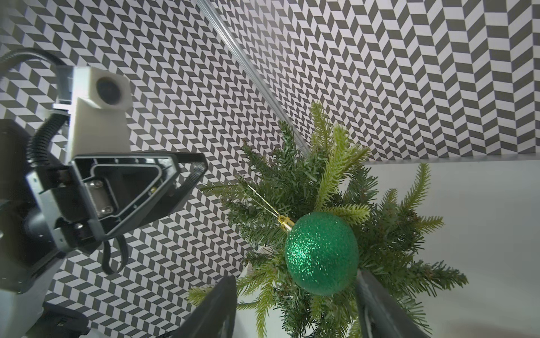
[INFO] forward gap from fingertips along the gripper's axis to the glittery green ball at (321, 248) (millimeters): 35
